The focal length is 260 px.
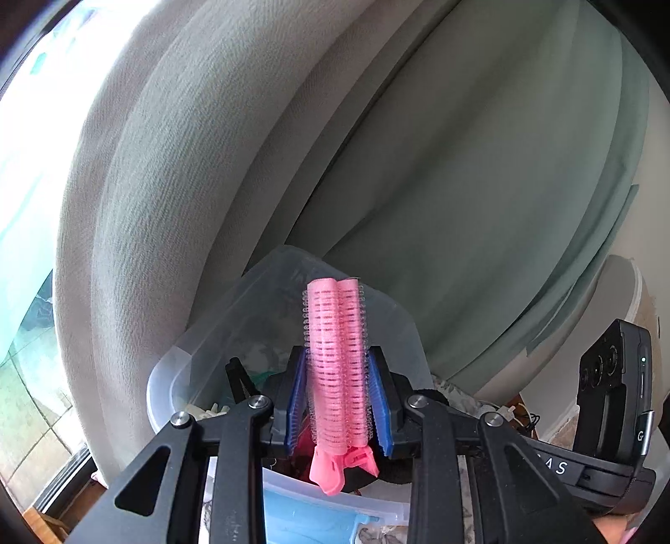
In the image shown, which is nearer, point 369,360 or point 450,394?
point 369,360

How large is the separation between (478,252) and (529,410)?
0.421 meters

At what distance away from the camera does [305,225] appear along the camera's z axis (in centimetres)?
42.1

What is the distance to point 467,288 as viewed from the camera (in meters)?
0.445

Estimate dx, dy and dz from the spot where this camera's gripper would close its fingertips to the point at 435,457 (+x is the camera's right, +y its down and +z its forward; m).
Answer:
(0.025, 0.006, -0.082)

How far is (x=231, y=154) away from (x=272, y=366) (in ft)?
0.960

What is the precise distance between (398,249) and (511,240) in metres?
0.217

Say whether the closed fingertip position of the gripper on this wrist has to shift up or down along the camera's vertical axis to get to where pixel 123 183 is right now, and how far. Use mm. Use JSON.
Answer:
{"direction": "up", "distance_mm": 90}

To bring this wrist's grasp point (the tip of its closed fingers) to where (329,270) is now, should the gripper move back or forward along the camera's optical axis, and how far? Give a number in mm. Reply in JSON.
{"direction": "forward", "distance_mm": 210}

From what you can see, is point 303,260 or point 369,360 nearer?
point 369,360

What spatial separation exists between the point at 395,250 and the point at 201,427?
0.400 meters

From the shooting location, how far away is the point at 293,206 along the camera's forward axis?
39.0cm

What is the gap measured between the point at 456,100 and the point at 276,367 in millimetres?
513

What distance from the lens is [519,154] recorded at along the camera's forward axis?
1.014ft

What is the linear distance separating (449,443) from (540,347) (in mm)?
673

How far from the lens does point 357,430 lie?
101 mm

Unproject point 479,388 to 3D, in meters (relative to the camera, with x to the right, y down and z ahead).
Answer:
(0.377, 0.262, 0.552)

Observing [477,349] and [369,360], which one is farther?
[477,349]

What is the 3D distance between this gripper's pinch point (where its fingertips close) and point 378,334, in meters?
0.226

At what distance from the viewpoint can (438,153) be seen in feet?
1.105

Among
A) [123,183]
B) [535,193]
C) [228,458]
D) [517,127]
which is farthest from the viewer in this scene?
[535,193]

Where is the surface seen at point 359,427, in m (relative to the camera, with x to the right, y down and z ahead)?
(0.012, 0.062, 0.101)

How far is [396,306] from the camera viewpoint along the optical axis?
1.116ft

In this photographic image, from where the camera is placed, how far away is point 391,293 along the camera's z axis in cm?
46.0

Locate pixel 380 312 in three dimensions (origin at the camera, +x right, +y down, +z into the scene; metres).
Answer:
(0.064, 0.034, 0.348)

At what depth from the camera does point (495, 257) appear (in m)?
0.405

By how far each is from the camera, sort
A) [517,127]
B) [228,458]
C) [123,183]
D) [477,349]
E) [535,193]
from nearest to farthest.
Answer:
[228,458]
[123,183]
[517,127]
[535,193]
[477,349]
